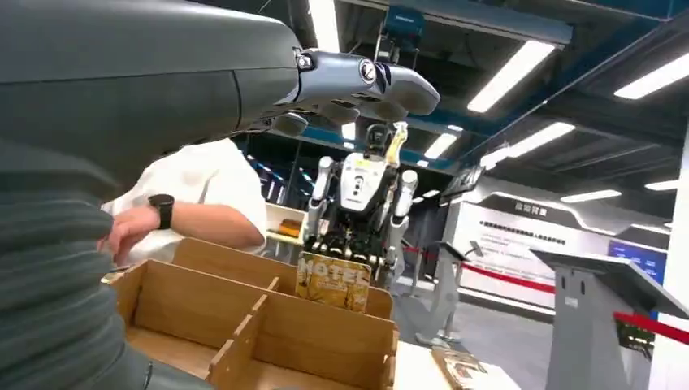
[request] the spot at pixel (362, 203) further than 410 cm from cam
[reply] nope
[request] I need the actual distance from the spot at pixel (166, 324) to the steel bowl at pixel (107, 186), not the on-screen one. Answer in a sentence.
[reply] I can't find the steel bowl in this picture.
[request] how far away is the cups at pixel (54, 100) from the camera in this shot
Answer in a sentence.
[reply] This photo doesn't show any cups.
